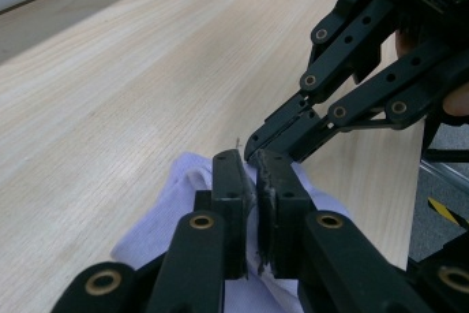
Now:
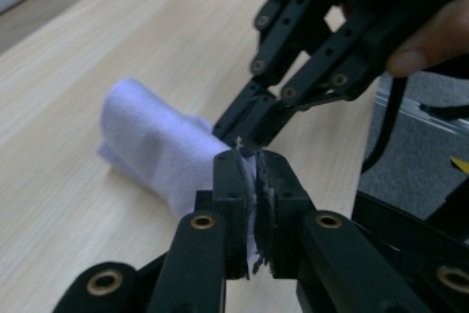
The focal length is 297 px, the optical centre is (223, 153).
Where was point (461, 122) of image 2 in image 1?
[442, 166]
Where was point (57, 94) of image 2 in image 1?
[108, 96]
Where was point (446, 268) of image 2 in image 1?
on the gripper
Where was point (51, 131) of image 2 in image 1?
[100, 139]
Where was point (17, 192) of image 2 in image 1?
[61, 207]
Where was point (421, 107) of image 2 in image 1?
hidden
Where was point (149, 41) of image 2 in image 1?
[204, 51]
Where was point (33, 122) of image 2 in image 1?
[81, 124]
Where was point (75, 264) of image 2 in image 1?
hidden
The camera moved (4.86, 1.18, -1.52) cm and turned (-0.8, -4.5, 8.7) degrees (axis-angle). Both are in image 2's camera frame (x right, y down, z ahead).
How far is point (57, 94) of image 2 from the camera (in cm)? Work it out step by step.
Same point in image 1: (108, 96)
Lens distortion: small
Without the rotation = (108, 96) rotated by (0.8, 4.5, -8.7) degrees = (126, 109)
Disparity in x = 126 - 57 = 69 px
Pixels from centre = 126 - 223 = -97 px
Depth = (focal length · move right - pixels from centre · move ahead) / disparity = (297 · 4.86 - (-97) · (-1.52)) / 69 = (1443.42 - 147.44) / 69 = 1295.98 / 69 = 18.8 cm
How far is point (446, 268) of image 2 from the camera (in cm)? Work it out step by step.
Same point in image 1: it moves with the camera, so can't triangulate
Depth ≈ 5.5 cm
